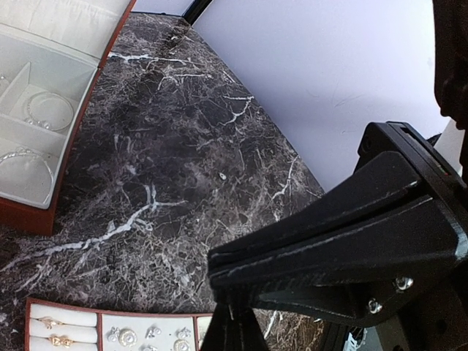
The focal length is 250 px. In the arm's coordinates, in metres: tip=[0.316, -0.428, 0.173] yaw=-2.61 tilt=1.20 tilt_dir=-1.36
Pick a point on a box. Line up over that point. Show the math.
Box: pixel (55, 42)
Spot straight below the gripper: (233, 309)
Gap right in the image ≈ -0.175 m
Gap up in the image ≈ 0.232 m
Image right, in the arm's axes = (cos(yaw), sin(yaw)) = (cos(-2.61), sin(-2.61)) = (-0.862, -0.507)
Image up, in the arm's axes = (-sin(yaw), cos(yaw)) = (0.507, -0.862)
Move = gap right × image right + gap up × image up = -0.175 × (-0.862, -0.507) + 0.232 × (0.507, -0.862) = (0.268, -0.111) m
Target = tip + move = (0.316, -0.428) + (0.268, -0.111) = (0.584, -0.539) m
Length of the move = √(0.268² + (-0.111)²) = 0.290 m
Lined up before moving (within 0.02 m)? 0.290 ≥ 0.02, so no
